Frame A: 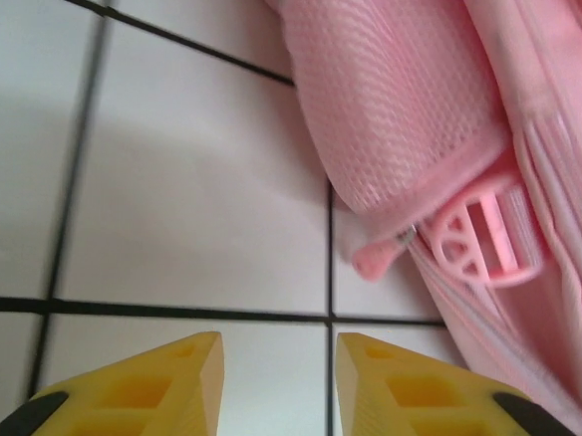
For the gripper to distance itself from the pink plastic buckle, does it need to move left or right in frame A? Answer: Left.
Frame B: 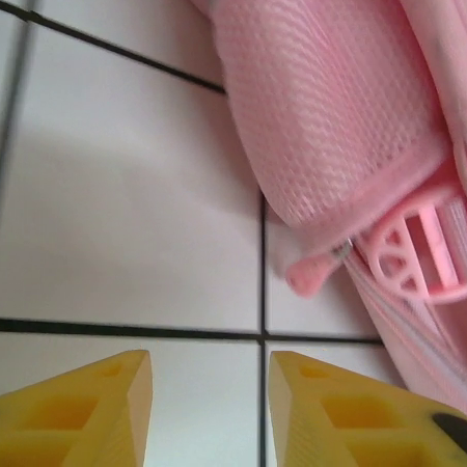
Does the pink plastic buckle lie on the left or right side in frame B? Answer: Right.
